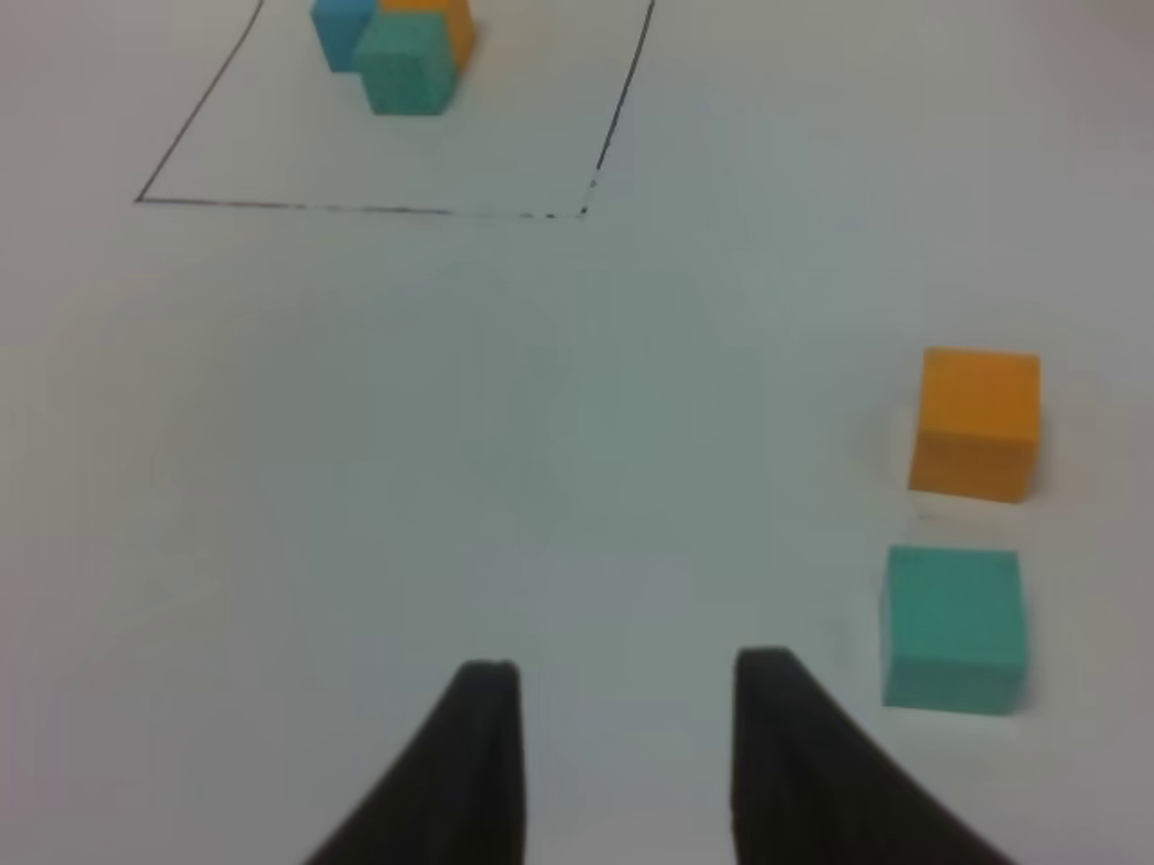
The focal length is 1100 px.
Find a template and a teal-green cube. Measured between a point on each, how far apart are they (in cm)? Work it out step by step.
Template: at (590, 168), depth ≈ 55.9 cm
Teal-green cube: at (954, 628), depth ≈ 34.5 cm
Gap in the image plane ≈ 22.5 cm
Depth gap = 55.9 − 34.5 = 21.4 cm
Straight-line distance = √(gap in the image plane² + depth gap²) = √(22.5² + 21.4²) = 31.1 cm
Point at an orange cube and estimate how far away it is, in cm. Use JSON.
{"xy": [978, 420], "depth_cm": 38.9}
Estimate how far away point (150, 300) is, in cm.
53.1
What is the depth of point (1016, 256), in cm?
48.7
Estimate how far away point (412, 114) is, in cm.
59.7
